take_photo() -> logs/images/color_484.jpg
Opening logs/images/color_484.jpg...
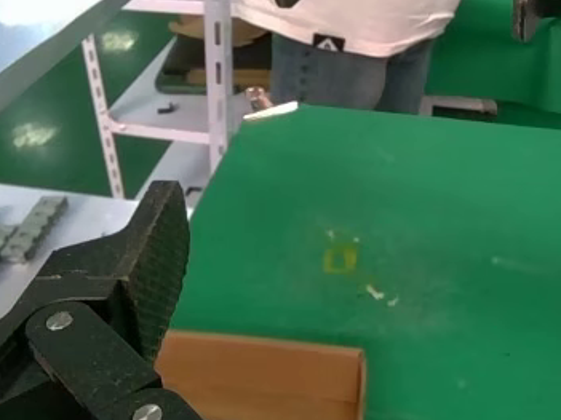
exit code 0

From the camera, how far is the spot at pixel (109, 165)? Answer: 1.862 m
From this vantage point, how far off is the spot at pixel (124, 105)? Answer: 1.787 m
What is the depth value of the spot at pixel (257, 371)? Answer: 0.550 m
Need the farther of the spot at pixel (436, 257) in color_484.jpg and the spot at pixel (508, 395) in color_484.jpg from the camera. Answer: the spot at pixel (436, 257) in color_484.jpg
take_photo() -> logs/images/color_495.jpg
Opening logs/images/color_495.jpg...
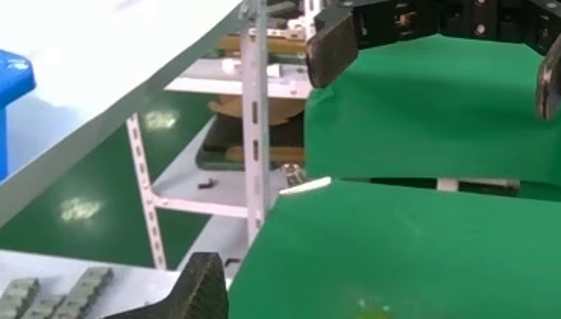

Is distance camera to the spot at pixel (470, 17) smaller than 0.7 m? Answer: yes
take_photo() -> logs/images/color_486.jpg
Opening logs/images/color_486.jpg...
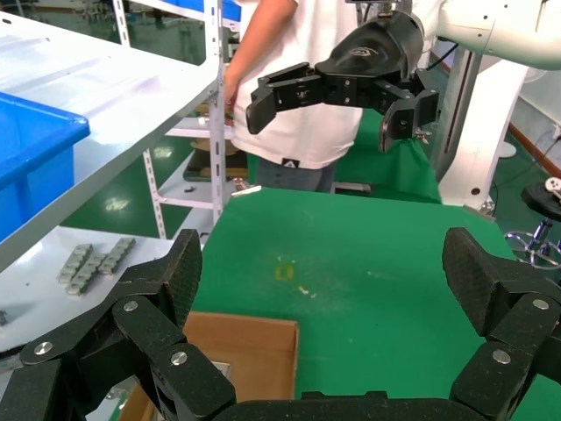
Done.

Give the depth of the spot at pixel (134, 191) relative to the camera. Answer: 2.460 m
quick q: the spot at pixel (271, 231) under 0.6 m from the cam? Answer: no
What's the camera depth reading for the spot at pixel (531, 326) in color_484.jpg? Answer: 0.611 m
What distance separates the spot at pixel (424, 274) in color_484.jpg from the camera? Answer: 0.670 m
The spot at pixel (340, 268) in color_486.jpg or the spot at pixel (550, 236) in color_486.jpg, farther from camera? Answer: the spot at pixel (550, 236) in color_486.jpg
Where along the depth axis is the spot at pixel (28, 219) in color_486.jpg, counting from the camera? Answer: 0.311 m
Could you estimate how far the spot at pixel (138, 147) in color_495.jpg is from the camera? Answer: 1.735 m
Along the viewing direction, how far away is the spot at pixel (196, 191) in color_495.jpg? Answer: 1.777 m
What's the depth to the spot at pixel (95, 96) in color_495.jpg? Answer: 0.481 m
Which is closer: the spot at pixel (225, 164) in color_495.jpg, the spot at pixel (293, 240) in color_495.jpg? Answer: the spot at pixel (293, 240) in color_495.jpg
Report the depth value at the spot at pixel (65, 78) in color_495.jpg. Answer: 0.517 m
